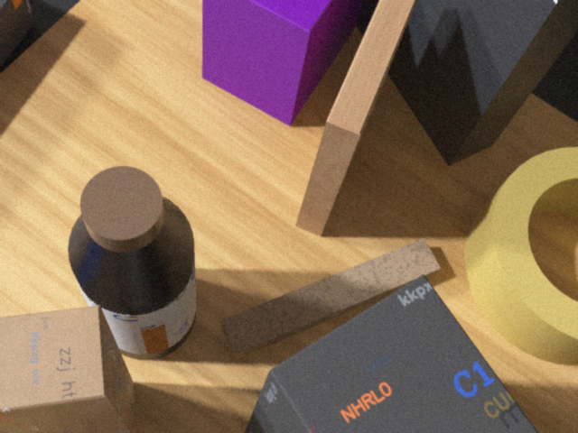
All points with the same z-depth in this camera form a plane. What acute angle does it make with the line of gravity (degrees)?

66

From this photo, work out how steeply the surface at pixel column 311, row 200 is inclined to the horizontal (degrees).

90

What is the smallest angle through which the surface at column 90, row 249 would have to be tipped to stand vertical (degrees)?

24

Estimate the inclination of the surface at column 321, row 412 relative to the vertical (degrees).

90

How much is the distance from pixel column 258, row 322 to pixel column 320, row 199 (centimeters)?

7

